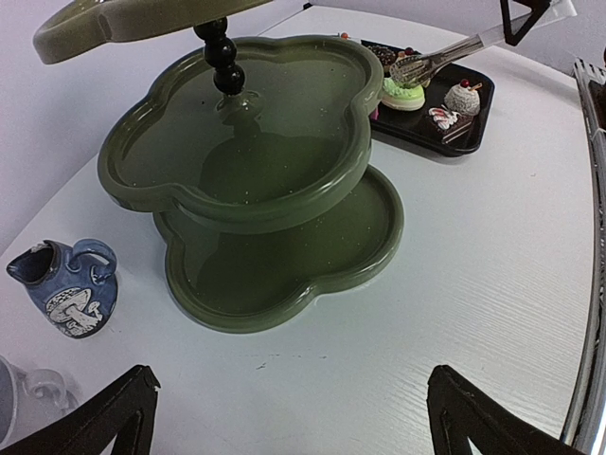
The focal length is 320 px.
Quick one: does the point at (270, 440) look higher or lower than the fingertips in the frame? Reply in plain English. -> In the frame, the point at (270, 440) appears lower than the fingertips.
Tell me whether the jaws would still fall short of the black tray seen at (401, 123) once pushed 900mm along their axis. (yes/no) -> No.
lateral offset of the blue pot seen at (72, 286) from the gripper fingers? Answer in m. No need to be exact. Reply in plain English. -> The arm's lateral step to align the jaws with the blue pot seen at (72, 286) is 0.21m left.
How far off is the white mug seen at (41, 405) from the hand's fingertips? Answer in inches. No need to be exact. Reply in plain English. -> The separation between the fingertips and the white mug seen at (41, 405) measures 10in.
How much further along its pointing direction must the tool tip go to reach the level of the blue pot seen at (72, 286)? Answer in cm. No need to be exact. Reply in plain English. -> The remaining forward travel before the fingers are even with the blue pot seen at (72, 286) is 14cm.
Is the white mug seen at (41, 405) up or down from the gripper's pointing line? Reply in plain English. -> For pointing at the white mug seen at (41, 405), the required vertical shift in the end effector's frame is down.
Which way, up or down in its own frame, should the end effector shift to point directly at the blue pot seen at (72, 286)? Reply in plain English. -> In the end effector's frame, the vertical direction toward the blue pot seen at (72, 286) is down.
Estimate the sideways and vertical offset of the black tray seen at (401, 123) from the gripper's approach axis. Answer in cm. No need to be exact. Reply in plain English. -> To line the gripper up with the black tray seen at (401, 123) in its own frame, it should move 15cm right and 3cm up.
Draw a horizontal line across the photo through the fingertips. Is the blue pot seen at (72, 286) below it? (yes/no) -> No.
